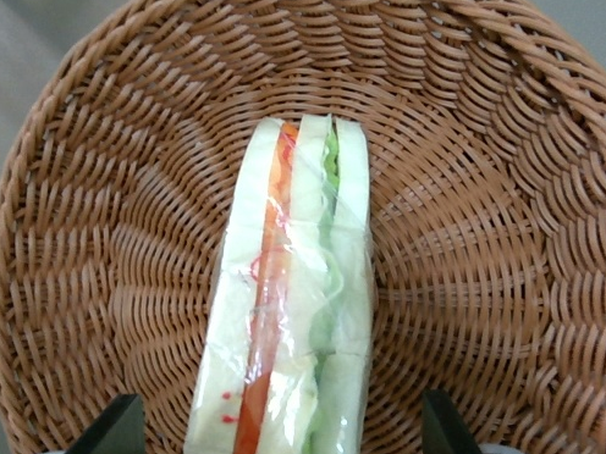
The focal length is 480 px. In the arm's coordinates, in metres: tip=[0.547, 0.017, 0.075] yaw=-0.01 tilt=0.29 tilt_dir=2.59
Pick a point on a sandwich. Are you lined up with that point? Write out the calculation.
Sandwich: pixel (275, 428)
Spot straight below the gripper: (280, 377)
Offset right in the picture ~ 0.012 m
Offset up in the picture ~ 0.001 m
Picture right, in the arm's axes = (cos(yaw), sin(yaw)) = (cos(-0.01), sin(-0.01)) = (1.000, -0.010)
Picture up, in the arm's axes = (-sin(yaw), cos(yaw)) = (0.010, 1.000)
Move = offset right * picture right + offset up * picture up = 0.012 * (1.000, -0.010) + 0.001 * (0.010, 1.000) = (0.012, 0.001) m
New position = tip + move = (0.547, 0.017) + (0.012, 0.001) = (0.559, 0.018) m
Length of the move = sqrt(0.012**2 + 0.001**2) = 0.012 m
Lined up (within 0.02 m)? 0.012 < 0.02, so yes
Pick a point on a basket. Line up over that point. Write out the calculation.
Basket: pixel (535, 264)
Spot straight below the gripper: (280, 377)
Offset right in the picture ~ 0.095 m
Offset up in the picture ~ 0.034 m
Picture right, in the arm's axes = (cos(yaw), sin(yaw)) = (cos(-0.01), sin(-0.01)) = (1.000, -0.010)
Picture up, in the arm's axes = (-sin(yaw), cos(yaw)) = (0.010, 1.000)
Move = offset right * picture right + offset up * picture up = 0.095 * (1.000, -0.010) + 0.034 * (0.010, 1.000) = (0.095, 0.033) m
New position = tip + move = (0.547, 0.017) + (0.095, 0.033) = (0.642, 0.050) m
Length of the move = sqrt(0.095**2 + 0.033**2) = 0.101 m
Already lined up (within 0.02 m)? 0.101 >= 0.02, so no
